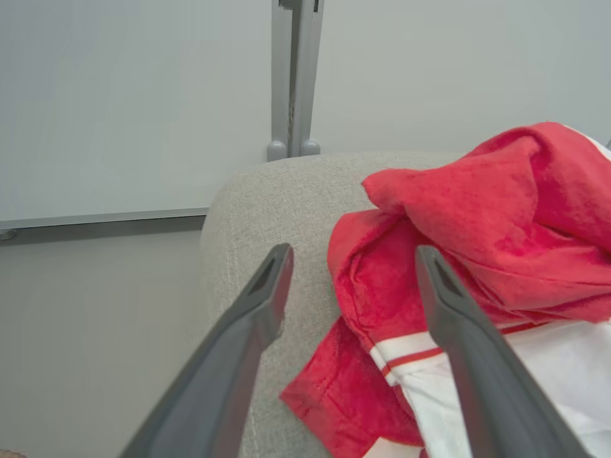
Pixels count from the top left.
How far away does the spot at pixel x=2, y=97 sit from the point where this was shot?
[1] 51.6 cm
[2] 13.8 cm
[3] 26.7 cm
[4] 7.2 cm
[1]

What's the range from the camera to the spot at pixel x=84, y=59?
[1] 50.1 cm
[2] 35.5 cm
[1]

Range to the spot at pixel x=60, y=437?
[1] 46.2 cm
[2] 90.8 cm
[1]

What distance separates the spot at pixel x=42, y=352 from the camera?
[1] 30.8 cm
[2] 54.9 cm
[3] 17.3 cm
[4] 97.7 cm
[2]

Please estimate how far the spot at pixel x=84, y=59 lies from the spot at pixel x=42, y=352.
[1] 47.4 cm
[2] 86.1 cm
[1]

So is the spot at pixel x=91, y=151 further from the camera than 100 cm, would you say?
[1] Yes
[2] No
[2]

